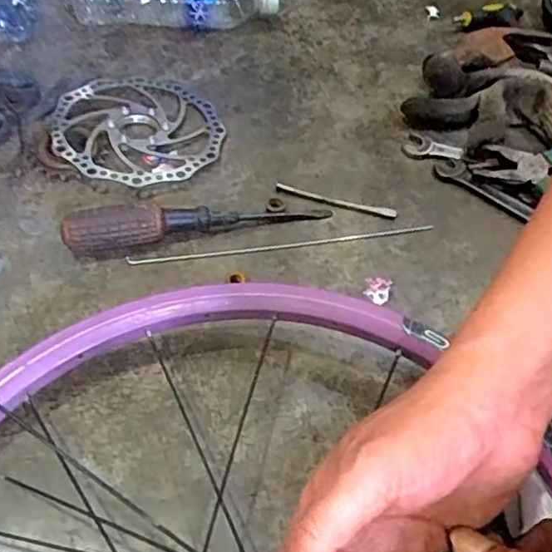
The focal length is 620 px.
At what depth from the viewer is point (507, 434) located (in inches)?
10.59

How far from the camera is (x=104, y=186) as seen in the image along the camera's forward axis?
52.1 cm

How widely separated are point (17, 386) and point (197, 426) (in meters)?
0.115

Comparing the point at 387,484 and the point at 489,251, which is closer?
the point at 387,484

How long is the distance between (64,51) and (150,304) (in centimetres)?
36.5

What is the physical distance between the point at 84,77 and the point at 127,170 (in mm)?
153

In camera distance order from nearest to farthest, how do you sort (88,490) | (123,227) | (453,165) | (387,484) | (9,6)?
(387,484), (88,490), (123,227), (453,165), (9,6)

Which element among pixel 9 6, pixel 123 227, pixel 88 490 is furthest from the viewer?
pixel 9 6

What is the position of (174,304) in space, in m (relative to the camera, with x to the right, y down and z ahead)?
(-0.067, 0.019, 0.410)

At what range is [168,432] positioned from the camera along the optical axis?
40.4 centimetres

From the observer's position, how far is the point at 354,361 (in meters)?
0.444

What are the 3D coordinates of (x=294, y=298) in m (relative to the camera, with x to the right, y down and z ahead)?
(0.012, 0.015, 0.408)

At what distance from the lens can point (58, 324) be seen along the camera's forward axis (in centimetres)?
45.0

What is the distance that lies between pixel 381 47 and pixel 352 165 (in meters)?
0.196

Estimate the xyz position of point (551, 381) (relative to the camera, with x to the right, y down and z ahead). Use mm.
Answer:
(124, 47, 276)

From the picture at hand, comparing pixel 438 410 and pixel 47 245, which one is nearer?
pixel 438 410

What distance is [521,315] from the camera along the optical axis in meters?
0.271

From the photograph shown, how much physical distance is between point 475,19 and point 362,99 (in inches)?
7.43

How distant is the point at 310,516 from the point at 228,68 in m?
0.501

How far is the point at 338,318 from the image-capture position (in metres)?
0.399

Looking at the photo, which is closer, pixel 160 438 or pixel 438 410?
pixel 438 410

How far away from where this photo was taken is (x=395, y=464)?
0.249 meters

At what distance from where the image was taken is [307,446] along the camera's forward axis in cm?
40.3
